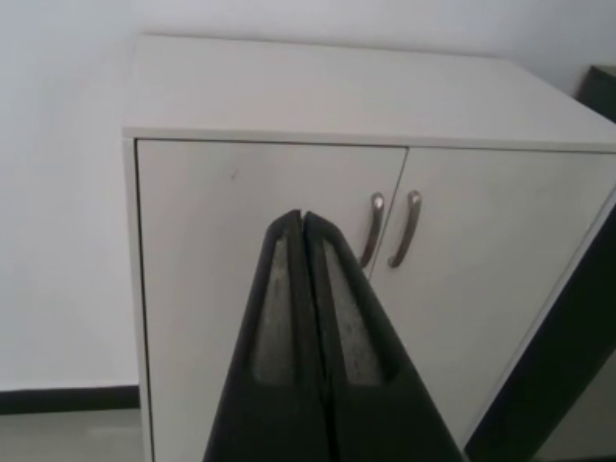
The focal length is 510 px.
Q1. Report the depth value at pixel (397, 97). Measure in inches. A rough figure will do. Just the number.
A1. 20

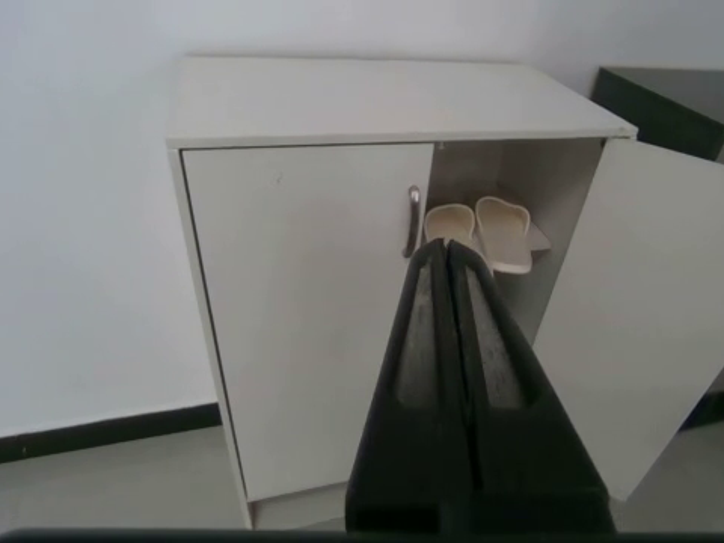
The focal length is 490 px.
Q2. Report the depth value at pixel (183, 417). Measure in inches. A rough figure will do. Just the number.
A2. 39

